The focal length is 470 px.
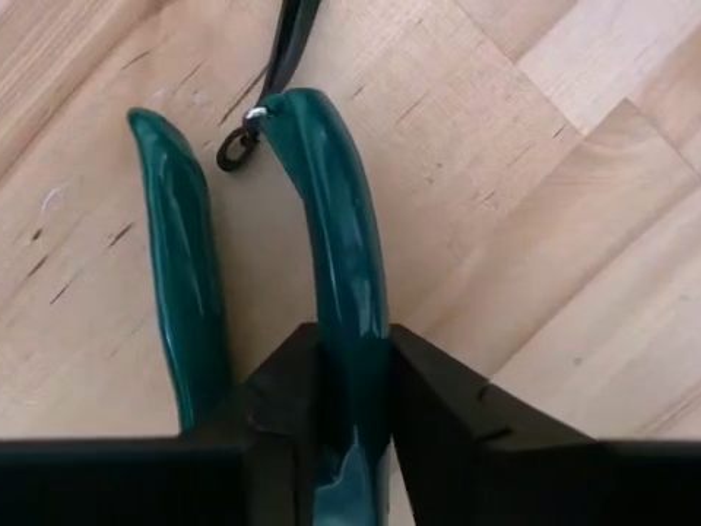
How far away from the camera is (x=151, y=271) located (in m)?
0.10

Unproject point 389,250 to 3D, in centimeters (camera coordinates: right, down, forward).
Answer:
(0.9, -0.3, 10.8)

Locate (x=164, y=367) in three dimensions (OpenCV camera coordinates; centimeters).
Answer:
(-4.4, 2.4, 10.7)

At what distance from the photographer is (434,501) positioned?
7.4 cm

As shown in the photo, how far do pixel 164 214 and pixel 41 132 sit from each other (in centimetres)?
3.7

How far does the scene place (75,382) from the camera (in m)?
0.10

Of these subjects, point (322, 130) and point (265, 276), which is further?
point (265, 276)

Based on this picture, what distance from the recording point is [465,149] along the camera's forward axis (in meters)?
0.11

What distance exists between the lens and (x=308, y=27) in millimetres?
100

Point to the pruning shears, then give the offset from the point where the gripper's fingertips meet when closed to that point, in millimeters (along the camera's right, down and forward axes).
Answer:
[329, 219], offset (-5, -28, -24)

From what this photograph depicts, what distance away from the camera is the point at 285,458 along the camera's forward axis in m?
0.06

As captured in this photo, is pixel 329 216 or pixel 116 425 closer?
pixel 329 216

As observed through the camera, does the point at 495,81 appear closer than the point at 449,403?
No

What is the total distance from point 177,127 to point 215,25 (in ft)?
0.08

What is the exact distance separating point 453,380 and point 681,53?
0.298 feet

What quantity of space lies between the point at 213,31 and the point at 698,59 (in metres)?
0.11

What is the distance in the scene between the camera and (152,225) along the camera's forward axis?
0.307ft

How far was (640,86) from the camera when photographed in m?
0.11
